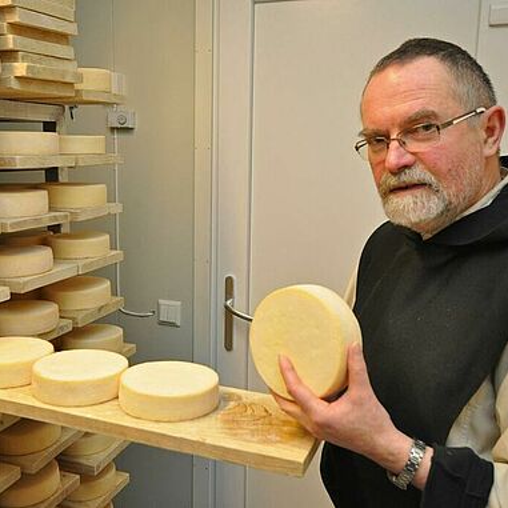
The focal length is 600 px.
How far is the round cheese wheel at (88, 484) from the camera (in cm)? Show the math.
Edges: (66, 498), (115, 477)
Actual size ≈ 15.0 cm
Size in the image = √((115 − 66)² + (498 − 477)²) = 53 px
Depth = focal length × actual size / size in the image = 600 × 15.0 / 53 = 169.8 cm
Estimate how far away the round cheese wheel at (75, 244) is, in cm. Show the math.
Edges: (48, 244), (110, 239)
Actual size ≈ 16.3 cm
Size in the image = √((110 − 48)² + (244 − 239)²) = 62 px
Depth = focal length × actual size / size in the image = 600 × 16.3 / 62 = 157.7 cm
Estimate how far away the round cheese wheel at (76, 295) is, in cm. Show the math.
Edges: (42, 297), (111, 288)
Actual size ≈ 18.5 cm
Size in the image = √((111 − 42)² + (297 − 288)²) = 70 px
Depth = focal length × actual size / size in the image = 600 × 18.5 / 70 = 158.6 cm
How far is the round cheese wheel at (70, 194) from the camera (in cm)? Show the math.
Edges: (40, 187), (107, 187)
Actual size ≈ 17.2 cm
Size in the image = 107 − 40 = 67 px
Depth = focal length × actual size / size in the image = 600 × 17.2 / 67 = 154.0 cm
